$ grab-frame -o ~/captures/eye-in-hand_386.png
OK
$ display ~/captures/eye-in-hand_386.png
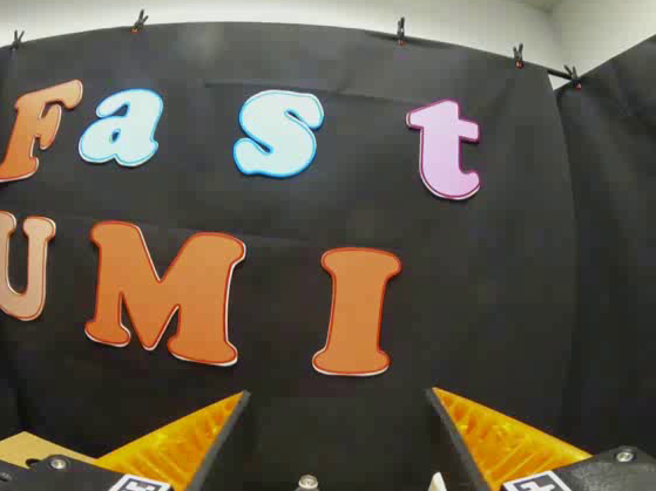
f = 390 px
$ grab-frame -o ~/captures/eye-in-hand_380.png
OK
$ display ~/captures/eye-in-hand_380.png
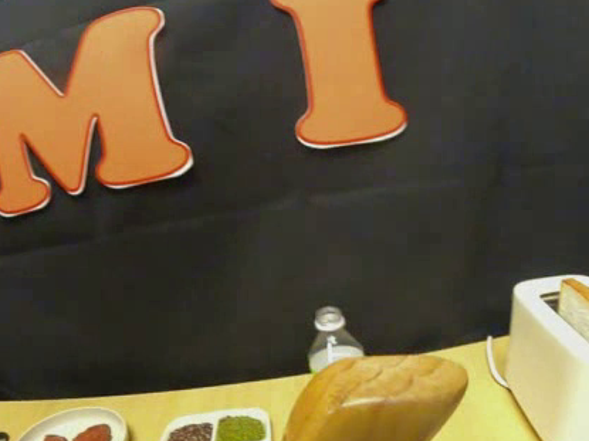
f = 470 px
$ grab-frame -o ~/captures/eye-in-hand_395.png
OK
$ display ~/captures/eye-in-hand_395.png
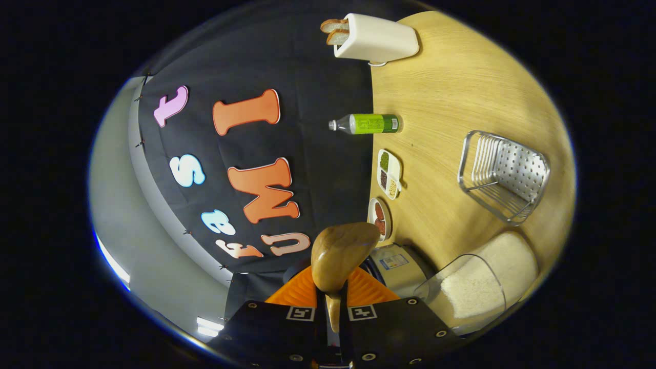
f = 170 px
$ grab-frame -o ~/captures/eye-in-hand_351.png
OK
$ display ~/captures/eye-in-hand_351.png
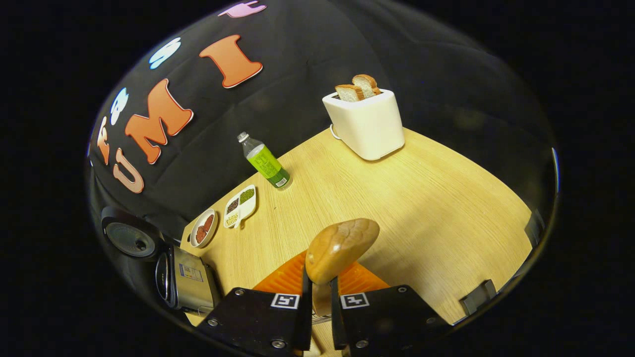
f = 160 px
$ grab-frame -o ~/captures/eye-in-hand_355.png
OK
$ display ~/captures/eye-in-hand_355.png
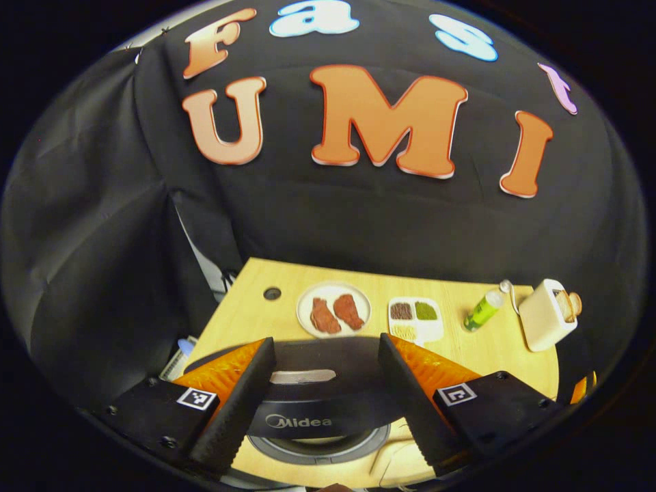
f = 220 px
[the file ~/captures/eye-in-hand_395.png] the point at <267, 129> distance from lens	58.8cm
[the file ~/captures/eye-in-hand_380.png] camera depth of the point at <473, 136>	64.1cm
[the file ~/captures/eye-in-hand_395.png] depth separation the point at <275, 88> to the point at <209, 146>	7.5cm
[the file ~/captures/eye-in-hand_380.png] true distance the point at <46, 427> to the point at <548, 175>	94.3cm
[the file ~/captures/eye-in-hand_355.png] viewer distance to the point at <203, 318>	114.2cm
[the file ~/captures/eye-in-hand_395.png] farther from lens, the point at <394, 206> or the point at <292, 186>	the point at <292, 186>
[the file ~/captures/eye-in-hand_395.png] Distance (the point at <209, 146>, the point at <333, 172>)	60.9cm
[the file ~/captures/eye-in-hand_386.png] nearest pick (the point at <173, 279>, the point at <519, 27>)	the point at <173, 279>
